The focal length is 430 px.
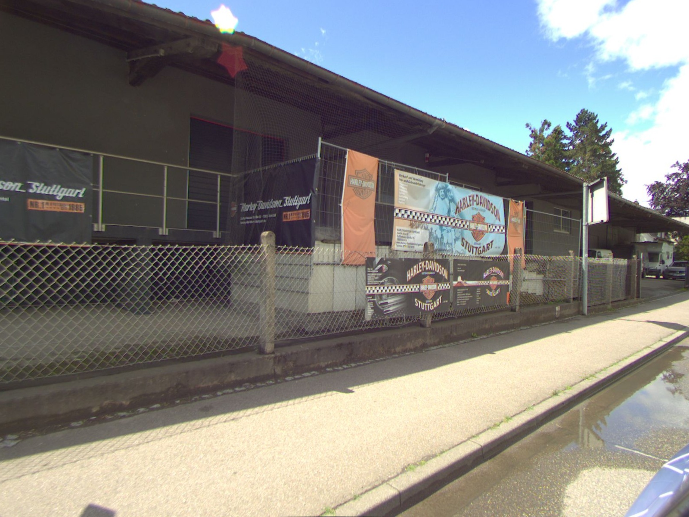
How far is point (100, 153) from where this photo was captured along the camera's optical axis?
806cm

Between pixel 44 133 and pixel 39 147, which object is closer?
pixel 39 147

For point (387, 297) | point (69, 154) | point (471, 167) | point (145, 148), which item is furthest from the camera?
point (471, 167)

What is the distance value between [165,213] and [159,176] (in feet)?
2.42

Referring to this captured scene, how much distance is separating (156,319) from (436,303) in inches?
174

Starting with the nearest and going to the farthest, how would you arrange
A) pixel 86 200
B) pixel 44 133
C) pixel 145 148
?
pixel 44 133 → pixel 86 200 → pixel 145 148

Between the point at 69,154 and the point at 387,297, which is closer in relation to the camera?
the point at 387,297

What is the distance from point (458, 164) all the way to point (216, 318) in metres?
12.3

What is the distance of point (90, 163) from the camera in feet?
21.3

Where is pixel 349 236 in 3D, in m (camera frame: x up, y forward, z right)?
(0.33, 6.82, 0.08)

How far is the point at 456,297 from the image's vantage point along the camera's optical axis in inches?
274

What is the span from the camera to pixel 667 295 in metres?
17.9

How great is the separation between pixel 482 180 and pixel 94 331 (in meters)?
15.1

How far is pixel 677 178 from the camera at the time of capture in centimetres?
6436

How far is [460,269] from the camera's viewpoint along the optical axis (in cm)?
713

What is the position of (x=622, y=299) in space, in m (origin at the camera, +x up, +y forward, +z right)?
(-1.24, 13.76, 8.78)

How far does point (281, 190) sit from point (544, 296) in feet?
27.8

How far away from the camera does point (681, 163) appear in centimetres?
6519

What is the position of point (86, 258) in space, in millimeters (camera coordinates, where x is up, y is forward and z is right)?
(-2, 7898, -4836)

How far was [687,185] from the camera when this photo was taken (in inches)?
2421

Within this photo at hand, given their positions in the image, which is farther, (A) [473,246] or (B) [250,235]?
(A) [473,246]

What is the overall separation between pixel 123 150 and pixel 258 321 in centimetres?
444

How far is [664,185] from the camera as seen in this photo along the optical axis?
2560 inches
